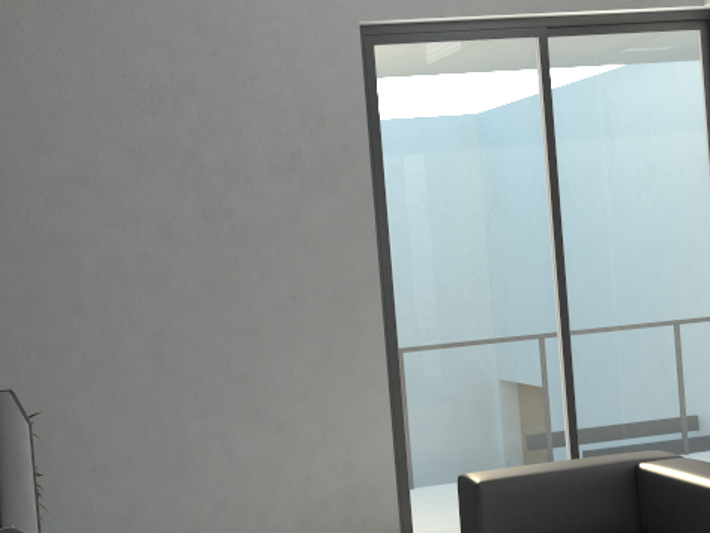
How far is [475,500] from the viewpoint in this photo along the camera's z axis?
17.3 feet

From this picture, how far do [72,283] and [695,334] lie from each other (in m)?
3.28

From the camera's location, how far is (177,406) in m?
6.22

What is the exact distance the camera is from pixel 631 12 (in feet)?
23.0

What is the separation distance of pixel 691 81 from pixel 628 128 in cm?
44

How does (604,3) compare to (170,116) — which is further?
(604,3)

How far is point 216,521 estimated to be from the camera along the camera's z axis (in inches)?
247

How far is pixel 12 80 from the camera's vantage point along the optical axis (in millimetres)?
6018

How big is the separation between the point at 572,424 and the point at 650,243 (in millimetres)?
1030

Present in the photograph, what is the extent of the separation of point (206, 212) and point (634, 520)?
238cm

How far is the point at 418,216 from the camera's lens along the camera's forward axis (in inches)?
263

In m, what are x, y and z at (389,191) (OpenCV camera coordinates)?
(0.17, -0.37, 6.64)

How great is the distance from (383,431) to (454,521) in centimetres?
63

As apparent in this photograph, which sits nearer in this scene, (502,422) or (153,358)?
(153,358)

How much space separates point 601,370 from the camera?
6.99 m

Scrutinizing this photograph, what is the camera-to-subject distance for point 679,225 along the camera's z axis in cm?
712

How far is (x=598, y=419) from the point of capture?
6.98m

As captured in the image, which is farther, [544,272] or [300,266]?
[544,272]

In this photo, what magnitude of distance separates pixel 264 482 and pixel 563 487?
1616 millimetres

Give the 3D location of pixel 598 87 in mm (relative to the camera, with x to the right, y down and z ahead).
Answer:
(1247, -919, 6995)

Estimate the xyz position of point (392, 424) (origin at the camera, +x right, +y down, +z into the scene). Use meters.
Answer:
(0.18, 0.78, 6.63)
